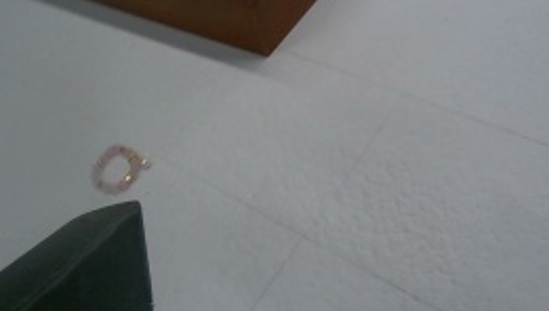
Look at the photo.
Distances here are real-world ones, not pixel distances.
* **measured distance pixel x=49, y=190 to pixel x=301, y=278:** 15 cm
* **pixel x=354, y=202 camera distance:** 20 cm
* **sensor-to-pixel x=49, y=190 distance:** 25 cm
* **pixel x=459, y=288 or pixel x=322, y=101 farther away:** Pixel x=322, y=101
